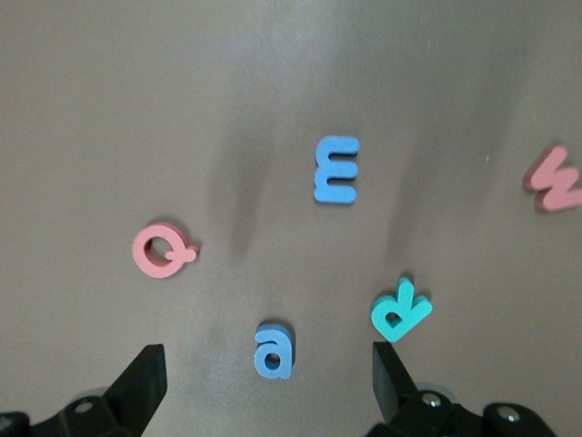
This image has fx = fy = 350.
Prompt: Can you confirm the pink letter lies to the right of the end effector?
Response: yep

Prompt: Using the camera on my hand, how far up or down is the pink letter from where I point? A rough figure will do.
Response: up by 3 inches

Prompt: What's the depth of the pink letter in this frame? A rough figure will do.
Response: 8 inches

